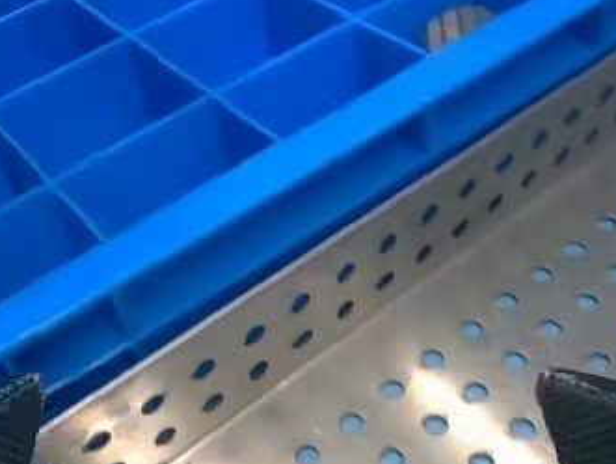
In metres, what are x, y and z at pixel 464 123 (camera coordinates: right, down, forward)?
(0.045, -0.031, 0.226)

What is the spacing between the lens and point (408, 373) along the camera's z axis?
0.725 ft

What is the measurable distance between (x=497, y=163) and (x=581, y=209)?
50mm

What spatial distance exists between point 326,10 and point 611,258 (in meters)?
0.126

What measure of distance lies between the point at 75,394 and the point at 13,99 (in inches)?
4.29

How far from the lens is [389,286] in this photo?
232 mm

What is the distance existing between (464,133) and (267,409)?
0.099m

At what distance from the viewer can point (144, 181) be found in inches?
9.07

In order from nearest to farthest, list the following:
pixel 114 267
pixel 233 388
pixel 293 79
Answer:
pixel 114 267, pixel 233 388, pixel 293 79

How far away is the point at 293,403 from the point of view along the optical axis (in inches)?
8.42

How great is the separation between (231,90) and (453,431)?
12.4 centimetres

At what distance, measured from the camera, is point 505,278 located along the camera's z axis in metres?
0.246

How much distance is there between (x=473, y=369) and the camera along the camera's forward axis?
22.2 cm

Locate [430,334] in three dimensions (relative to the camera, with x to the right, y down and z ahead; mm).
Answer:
(37, 32, 231)

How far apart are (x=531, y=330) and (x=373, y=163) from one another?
7.4 cm

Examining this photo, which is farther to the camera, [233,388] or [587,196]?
[587,196]

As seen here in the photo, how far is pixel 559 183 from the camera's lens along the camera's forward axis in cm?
27.5

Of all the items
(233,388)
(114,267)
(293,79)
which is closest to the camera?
(114,267)

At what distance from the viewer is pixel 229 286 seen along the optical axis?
0.626 feet

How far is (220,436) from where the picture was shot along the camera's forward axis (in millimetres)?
206

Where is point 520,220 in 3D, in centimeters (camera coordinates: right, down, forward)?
(7.1, -0.3, 26.3)

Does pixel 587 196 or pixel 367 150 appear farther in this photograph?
pixel 587 196
